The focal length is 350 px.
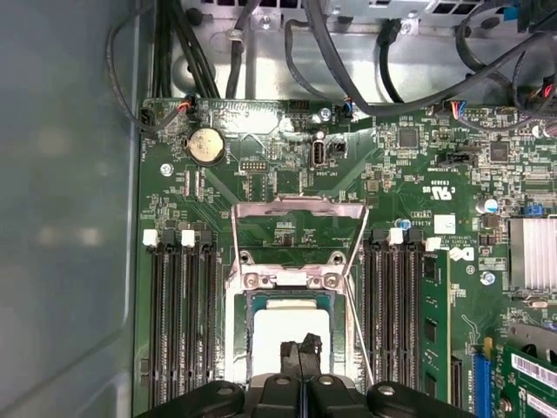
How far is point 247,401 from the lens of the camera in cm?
10.1

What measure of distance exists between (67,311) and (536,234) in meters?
0.25

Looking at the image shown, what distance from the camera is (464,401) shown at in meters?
0.21

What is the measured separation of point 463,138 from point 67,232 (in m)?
0.22

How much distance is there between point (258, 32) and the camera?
0.746 ft

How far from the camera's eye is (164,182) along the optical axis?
206mm

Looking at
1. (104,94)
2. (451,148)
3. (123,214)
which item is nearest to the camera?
(104,94)

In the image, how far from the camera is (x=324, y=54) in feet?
0.51

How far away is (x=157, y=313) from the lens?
0.20m

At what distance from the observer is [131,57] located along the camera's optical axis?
0.645 ft

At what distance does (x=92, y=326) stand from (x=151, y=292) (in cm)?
4.3

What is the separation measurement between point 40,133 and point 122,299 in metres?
0.10

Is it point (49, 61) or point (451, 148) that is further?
point (451, 148)

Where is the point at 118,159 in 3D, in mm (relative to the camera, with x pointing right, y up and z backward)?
(-85, 29, -185)

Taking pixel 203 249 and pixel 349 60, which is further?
pixel 349 60

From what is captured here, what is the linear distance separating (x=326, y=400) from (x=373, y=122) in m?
0.17

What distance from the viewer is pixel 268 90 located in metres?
0.23

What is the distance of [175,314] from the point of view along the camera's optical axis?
0.646ft

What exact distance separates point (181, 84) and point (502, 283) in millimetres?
240

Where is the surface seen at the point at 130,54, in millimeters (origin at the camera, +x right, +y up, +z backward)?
(-83, 90, -194)

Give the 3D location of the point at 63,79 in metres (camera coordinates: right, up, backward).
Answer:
(-0.083, 0.052, -0.133)

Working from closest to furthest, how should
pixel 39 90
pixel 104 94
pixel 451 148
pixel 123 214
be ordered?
pixel 39 90 → pixel 104 94 → pixel 123 214 → pixel 451 148

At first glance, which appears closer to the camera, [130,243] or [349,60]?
[130,243]
